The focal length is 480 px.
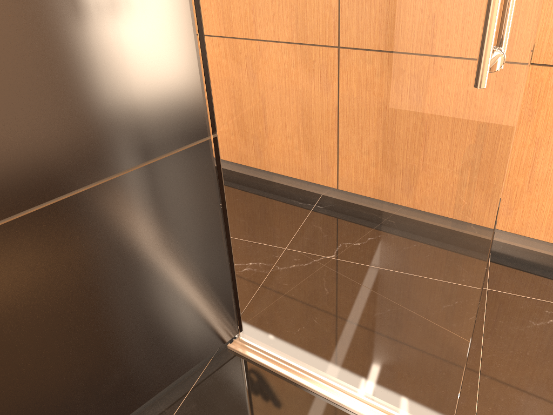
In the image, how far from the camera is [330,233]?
1427 mm

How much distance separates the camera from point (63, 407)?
1.47 m

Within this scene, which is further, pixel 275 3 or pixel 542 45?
pixel 542 45

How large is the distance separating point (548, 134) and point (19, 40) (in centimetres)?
204

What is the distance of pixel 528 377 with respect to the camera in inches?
70.3

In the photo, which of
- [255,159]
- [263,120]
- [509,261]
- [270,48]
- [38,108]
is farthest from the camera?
[509,261]

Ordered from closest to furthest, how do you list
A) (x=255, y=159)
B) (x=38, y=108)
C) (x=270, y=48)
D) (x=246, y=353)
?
(x=38, y=108)
(x=270, y=48)
(x=255, y=159)
(x=246, y=353)

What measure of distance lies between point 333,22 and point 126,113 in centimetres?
60

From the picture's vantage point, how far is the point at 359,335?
1562 mm

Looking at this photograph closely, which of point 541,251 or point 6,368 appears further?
point 541,251

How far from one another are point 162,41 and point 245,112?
0.30 meters

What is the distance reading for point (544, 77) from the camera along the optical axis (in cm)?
200

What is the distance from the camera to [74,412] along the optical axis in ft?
4.95

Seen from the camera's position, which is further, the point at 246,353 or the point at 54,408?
the point at 246,353

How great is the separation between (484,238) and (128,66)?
997mm

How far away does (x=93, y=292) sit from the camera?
141 centimetres

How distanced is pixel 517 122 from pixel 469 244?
0.33 metres

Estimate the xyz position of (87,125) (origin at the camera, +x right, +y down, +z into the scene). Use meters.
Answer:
(-0.49, -0.21, 1.23)

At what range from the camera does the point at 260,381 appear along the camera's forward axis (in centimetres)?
184

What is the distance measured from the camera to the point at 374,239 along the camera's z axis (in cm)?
134

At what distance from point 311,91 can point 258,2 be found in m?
0.26

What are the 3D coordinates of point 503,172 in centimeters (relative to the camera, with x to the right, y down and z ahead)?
(50, -8, 105)

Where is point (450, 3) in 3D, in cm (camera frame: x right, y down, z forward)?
(35, -41, 95)
